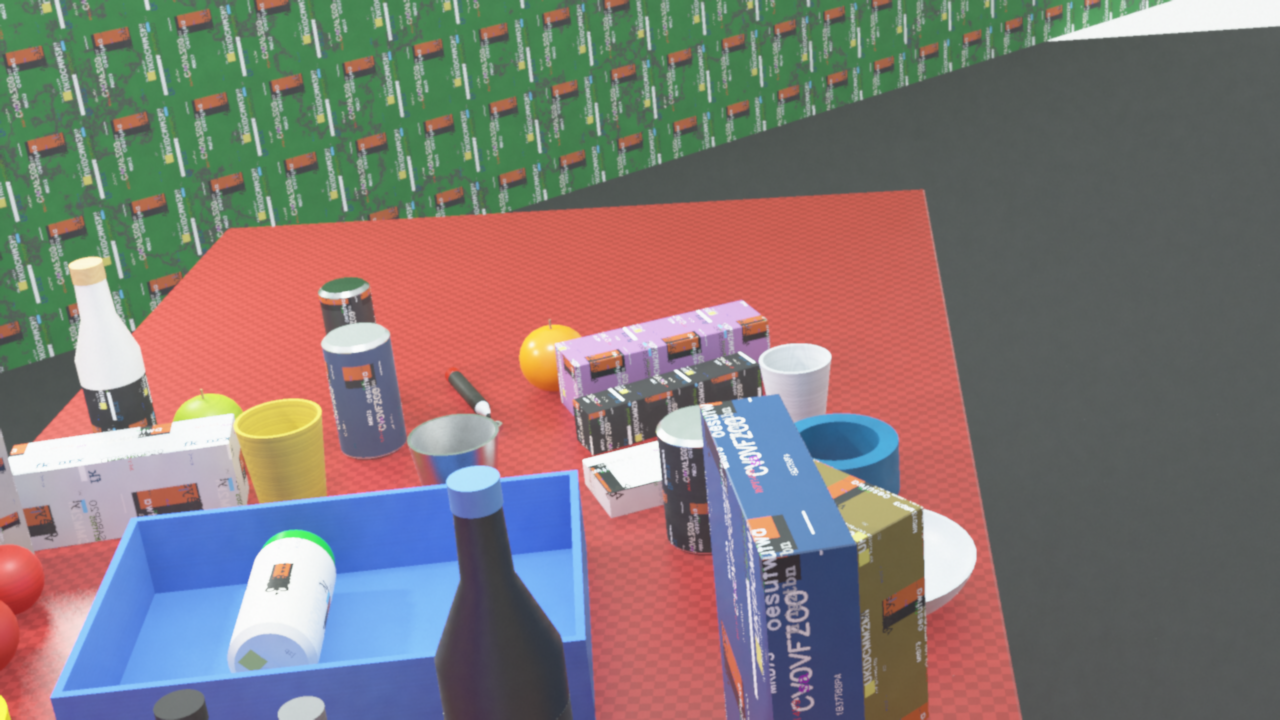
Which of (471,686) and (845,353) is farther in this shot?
(845,353)

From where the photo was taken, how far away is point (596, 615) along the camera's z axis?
1.357 metres

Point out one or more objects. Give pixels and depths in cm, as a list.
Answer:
- bottle (495, 620): 95.4 cm
- marker (468, 392): 173.6 cm

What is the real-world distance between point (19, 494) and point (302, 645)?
40.9 centimetres

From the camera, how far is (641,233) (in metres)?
2.176

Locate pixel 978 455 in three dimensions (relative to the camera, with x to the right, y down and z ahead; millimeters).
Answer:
(610, 172, 3029)

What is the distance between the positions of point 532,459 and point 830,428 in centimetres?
29.3

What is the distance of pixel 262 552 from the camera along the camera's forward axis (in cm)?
137.2

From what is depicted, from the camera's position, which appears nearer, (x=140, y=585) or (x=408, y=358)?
(x=140, y=585)

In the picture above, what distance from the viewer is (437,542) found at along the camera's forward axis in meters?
1.442

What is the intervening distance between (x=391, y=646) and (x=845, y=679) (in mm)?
512

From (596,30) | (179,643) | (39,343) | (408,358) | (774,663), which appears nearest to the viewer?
(774,663)

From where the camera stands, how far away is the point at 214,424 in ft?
5.141

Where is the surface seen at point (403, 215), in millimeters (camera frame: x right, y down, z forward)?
(-610, -373, 4332)

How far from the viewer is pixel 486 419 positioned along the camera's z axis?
150.6 centimetres

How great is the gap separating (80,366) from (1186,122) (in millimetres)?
3788

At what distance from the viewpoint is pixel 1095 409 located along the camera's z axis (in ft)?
10.340

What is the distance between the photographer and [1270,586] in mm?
2563
